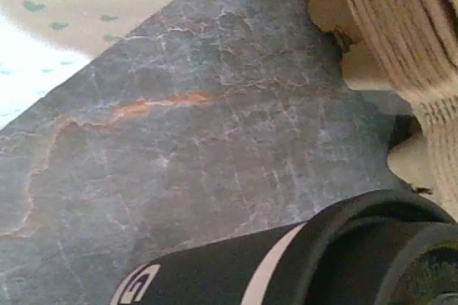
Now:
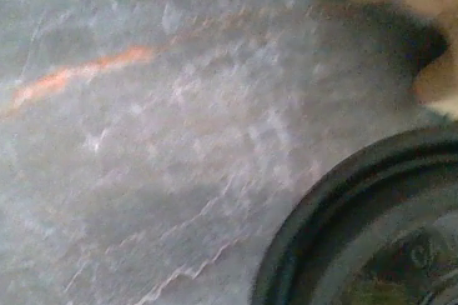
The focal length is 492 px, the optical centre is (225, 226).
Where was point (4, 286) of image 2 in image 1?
[85, 267]
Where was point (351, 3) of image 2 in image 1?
[348, 88]
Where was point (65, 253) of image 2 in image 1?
[134, 247]
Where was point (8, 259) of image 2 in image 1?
[91, 245]
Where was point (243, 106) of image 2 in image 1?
[270, 153]
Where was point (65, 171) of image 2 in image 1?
[141, 180]
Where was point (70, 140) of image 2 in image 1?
[147, 156]
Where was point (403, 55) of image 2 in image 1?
[380, 134]
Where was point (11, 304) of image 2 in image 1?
[89, 283]
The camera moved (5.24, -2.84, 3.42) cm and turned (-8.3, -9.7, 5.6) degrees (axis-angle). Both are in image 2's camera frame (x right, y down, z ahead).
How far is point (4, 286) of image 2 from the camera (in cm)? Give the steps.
In image 1: (85, 267)
Lens distortion: small
With the camera's turn undone = (85, 267) rotated by (8.3, 9.7, -5.6) degrees = (173, 204)
Disparity in x = 173 - 4 = 169 px
Pixels from centre = 173 - 225 = -52 px
Depth = (focal length · move right - pixels from centre · move ahead) / disparity = (492 · 5.24 - (-52) · 3.42) / 169 = (2578.08 - (-177.84)) / 169 = 2755.92 / 169 = 16.3 cm
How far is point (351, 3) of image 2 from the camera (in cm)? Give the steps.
In image 1: (348, 88)
Lens distortion: small
With the camera's turn undone = (348, 88) rotated by (8.3, 9.7, -5.6) degrees = (432, -21)
Disparity in x = 432 - 351 = 81 px
Pixels from centre = 432 - 225 = 207 px
Depth = (focal length · move right - pixels from centre · move ahead) / disparity = (492 · 5.24 - 207 · 3.42) / 81 = (2578.08 - 707.94) / 81 = 1870.14 / 81 = 23.1 cm
